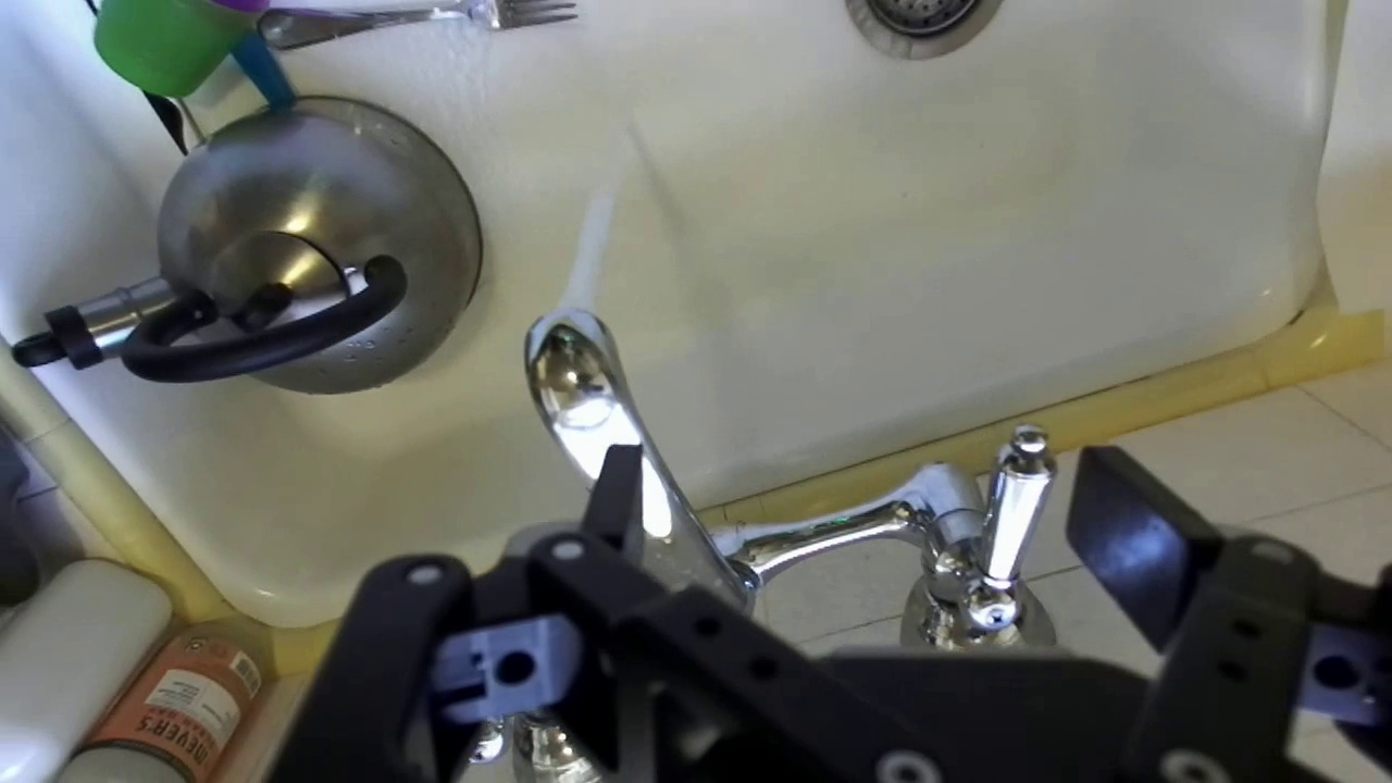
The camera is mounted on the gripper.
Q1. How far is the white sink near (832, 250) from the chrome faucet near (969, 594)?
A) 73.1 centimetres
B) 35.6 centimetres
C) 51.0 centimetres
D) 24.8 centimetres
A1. B)

